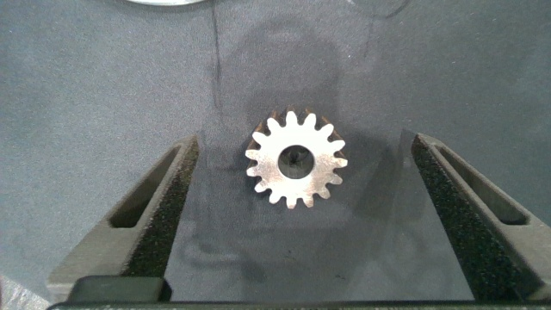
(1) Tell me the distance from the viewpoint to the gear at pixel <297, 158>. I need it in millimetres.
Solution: 128 millimetres
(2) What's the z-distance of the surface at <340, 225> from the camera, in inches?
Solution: 5.9 inches
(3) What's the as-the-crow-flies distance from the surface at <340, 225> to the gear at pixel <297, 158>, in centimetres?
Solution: 4.8 centimetres
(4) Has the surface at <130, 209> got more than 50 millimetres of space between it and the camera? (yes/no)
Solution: Yes
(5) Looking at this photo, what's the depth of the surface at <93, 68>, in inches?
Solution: 5.1 inches
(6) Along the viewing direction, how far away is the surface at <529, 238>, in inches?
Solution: 2.8 inches
